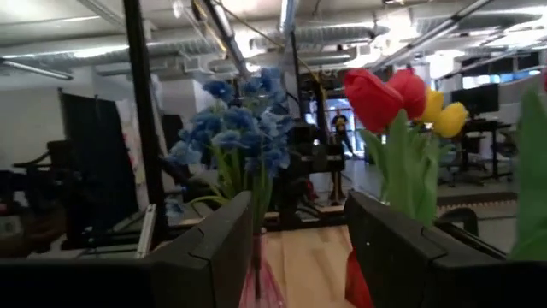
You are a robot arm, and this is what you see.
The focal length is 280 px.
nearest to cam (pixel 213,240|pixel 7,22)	Pixel 213,240
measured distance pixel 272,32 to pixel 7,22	371.4 cm
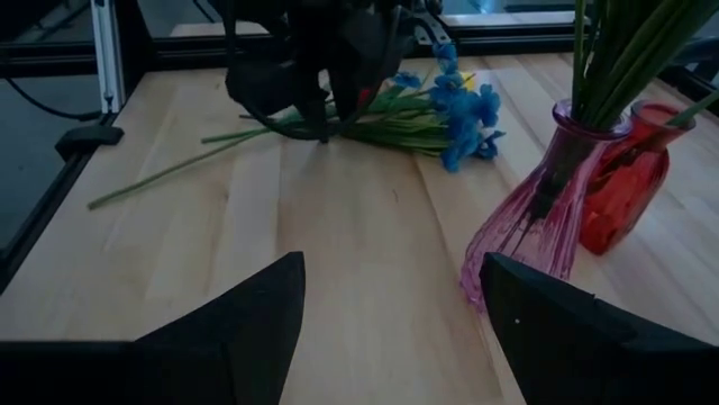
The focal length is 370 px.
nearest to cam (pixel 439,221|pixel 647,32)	Pixel 647,32
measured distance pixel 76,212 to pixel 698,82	71.8 cm
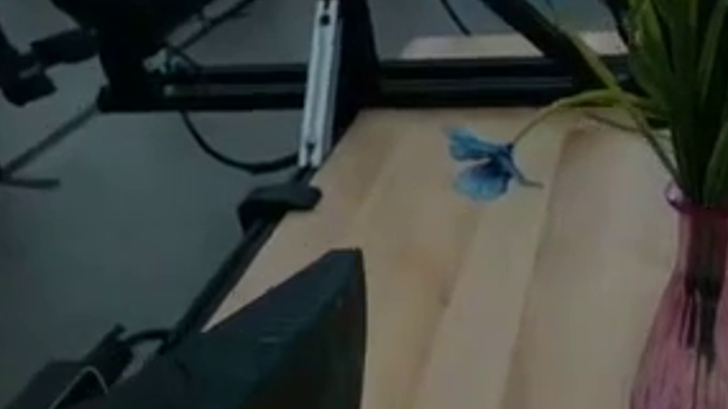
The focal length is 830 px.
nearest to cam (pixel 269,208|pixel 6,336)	Pixel 269,208
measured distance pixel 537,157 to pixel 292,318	57.4 cm
